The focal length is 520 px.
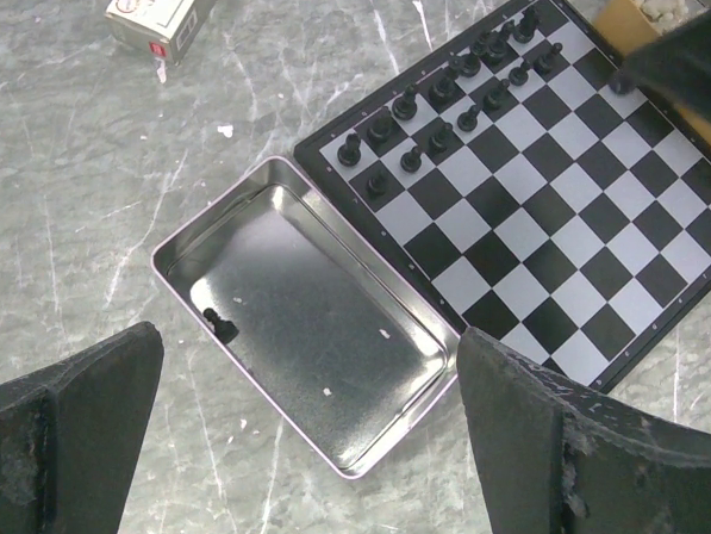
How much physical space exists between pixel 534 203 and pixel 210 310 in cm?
25.6

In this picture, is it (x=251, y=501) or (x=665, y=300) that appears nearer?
(x=251, y=501)

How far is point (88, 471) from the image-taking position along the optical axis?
100 millimetres

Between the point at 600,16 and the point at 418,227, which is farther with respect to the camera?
the point at 600,16

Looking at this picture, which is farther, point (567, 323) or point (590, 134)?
point (590, 134)

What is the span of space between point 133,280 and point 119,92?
0.15 metres

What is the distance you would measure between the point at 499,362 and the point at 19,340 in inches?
13.65

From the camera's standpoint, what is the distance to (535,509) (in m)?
0.09

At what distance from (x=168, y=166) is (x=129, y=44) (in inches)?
4.27

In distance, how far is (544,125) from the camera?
42.4 cm

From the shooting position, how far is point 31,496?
0.08 meters

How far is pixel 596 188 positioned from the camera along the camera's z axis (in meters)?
0.41

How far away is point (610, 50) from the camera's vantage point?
0.45 meters

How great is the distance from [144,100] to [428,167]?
22.8 cm

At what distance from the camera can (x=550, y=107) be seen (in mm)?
429

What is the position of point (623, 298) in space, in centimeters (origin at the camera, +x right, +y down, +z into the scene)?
(20.0, 2.4, 39.4)

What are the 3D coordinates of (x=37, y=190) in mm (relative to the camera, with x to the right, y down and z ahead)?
(-236, -57, 367)

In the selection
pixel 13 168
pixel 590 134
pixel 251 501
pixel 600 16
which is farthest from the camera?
pixel 600 16

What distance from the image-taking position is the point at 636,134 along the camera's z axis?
0.43m

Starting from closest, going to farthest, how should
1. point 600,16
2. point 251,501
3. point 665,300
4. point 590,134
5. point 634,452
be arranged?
point 634,452 → point 251,501 → point 665,300 → point 590,134 → point 600,16

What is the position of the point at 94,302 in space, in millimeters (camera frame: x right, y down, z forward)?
(-185, 25, 353)

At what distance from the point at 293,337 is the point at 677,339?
29.8 centimetres

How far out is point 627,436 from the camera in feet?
0.24
